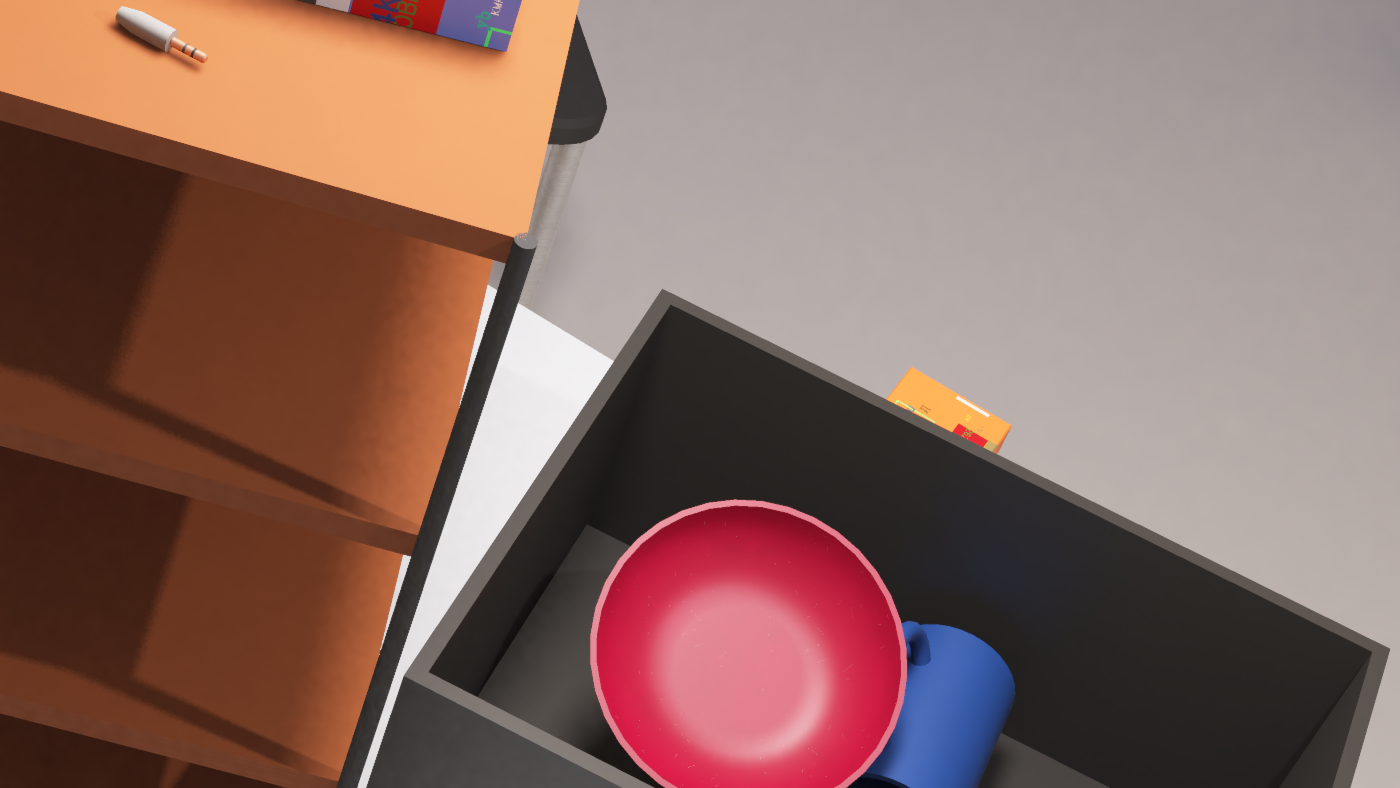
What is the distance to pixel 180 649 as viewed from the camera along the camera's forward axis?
4.015ft

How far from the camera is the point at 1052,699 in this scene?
152.1cm

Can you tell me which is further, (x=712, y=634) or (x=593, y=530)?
(x=593, y=530)

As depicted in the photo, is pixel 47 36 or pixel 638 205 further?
pixel 638 205

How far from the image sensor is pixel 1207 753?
4.931 ft

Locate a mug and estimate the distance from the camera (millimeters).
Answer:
(944, 712), 1448 millimeters

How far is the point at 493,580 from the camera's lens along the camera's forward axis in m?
1.311

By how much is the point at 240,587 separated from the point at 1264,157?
2529 mm

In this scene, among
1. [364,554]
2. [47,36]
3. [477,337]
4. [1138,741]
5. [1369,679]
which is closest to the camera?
[47,36]

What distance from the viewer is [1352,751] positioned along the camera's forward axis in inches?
54.03

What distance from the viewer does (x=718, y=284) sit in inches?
123.57

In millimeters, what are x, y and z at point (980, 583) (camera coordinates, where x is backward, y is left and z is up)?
(-1491, -143, -97)

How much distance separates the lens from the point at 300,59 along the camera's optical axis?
1025 millimetres

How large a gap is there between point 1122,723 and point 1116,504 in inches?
62.04

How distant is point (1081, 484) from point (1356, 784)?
0.427 metres

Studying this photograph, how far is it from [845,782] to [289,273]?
388 mm

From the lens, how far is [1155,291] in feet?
10.974

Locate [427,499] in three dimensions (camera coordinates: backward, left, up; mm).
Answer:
(-1109, 103, -40)

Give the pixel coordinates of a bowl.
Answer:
[748,651]
